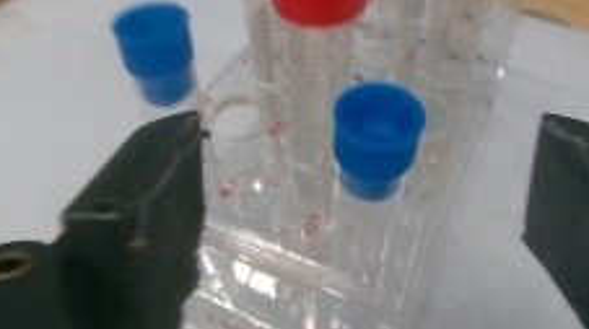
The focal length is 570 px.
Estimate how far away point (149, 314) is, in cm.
7.2
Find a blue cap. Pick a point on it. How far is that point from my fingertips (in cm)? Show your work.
Where the fingertips would meet: pixel (355, 154), depth ≈ 11.2 cm
Blue cap: pixel (377, 110), depth ≈ 10.4 cm
Ahead = object depth - fingertip depth = 10.4 - 11.2 = -0.8 cm
Right of the fingertips ≈ 0.3 cm
Down from the fingertips ≈ -0.9 cm
Straight-line distance = √(ahead² + right² + down²) = √((-0.8)² + 0.3² + (-0.9)²) = 1.2 cm
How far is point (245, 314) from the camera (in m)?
0.163
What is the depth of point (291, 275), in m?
0.130
